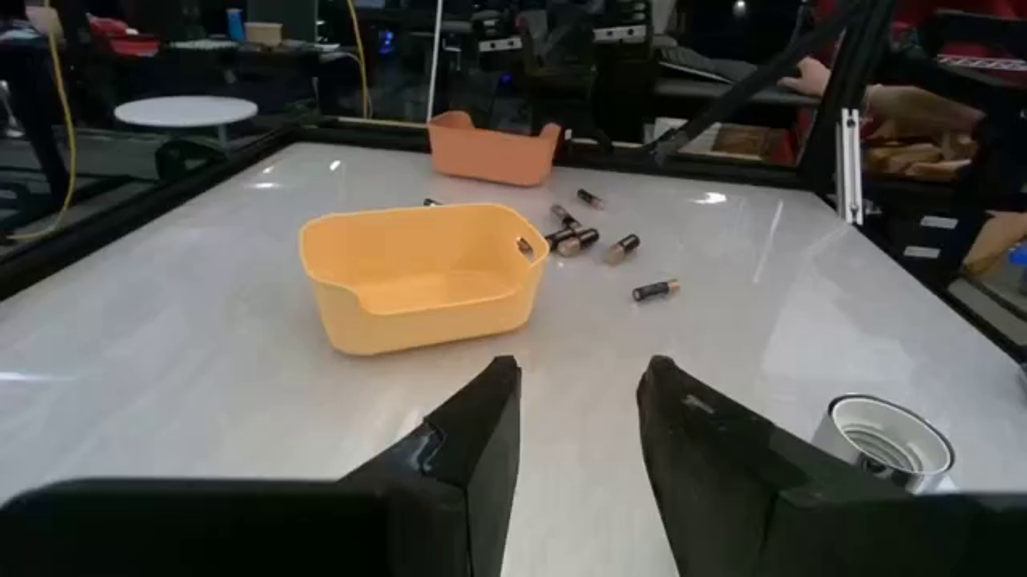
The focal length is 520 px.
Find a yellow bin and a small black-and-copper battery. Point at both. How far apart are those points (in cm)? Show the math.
Yellow bin: at (422, 273), depth ≈ 40.5 cm
Small black-and-copper battery: at (621, 249), depth ≈ 46.1 cm
Offset across the image ≈ 16.8 cm
Depth offset = 46.1 − 40.5 = 5.6 cm
Straight-line distance = √(offset across the image² + depth offset²) = √(16.8² + 5.6²) = 17.7 cm
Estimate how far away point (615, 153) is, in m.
0.719
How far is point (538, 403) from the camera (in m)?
0.304
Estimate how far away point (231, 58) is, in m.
1.943
